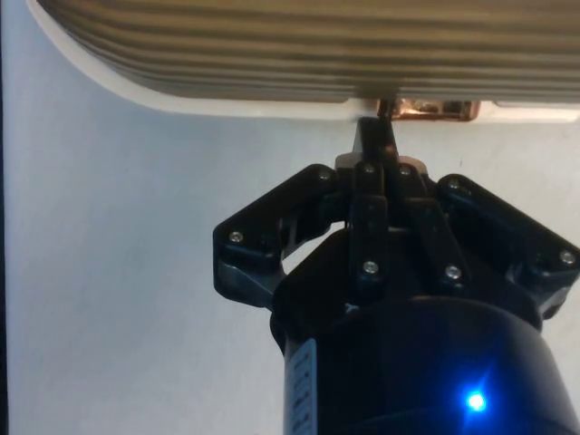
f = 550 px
What is the distance between the camera and the spot at pixel x=124, y=273 (cm)?

about 44.8 cm

What is the distance between the camera and the spot at pixel x=58, y=169 (cm)?

about 41.2 cm

What is the distance between the camera and the spot at pixel x=198, y=169 (cm)?

about 40.9 cm

